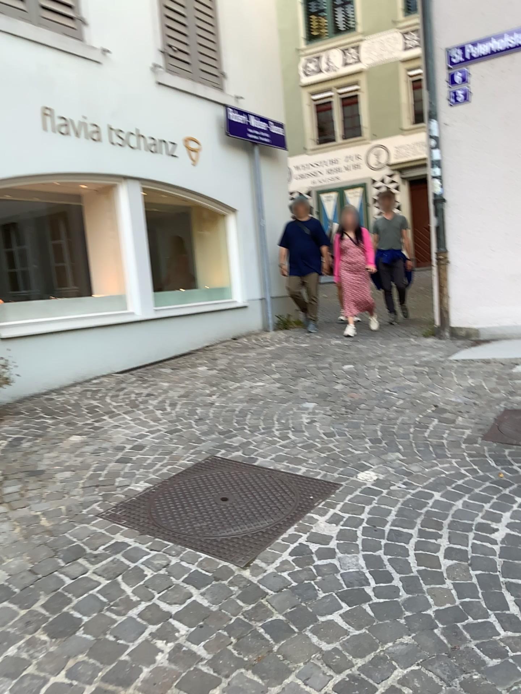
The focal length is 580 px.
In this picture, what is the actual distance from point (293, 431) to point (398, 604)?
1763 mm

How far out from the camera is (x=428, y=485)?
2.70 metres

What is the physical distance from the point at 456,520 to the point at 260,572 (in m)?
0.84

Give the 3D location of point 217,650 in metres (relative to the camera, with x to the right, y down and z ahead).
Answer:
(-0.12, 0.92, 1.71)

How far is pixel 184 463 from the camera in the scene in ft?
10.4

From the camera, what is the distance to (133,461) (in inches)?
126

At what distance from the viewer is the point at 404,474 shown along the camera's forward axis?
2.84 meters

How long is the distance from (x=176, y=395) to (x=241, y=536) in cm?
230

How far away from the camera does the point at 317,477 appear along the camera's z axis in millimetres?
2885

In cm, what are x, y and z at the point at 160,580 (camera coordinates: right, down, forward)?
(-35, 86, 207)

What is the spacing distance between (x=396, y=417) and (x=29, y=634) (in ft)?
8.19

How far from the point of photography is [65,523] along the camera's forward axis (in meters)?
2.51

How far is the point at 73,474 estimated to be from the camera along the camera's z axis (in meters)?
3.04

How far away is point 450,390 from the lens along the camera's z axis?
4168 mm

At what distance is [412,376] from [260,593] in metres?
2.94

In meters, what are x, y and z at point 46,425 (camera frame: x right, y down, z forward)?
(-1.44, 0.58, 3.90)

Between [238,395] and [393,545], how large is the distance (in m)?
2.37

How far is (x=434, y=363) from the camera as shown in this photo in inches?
195
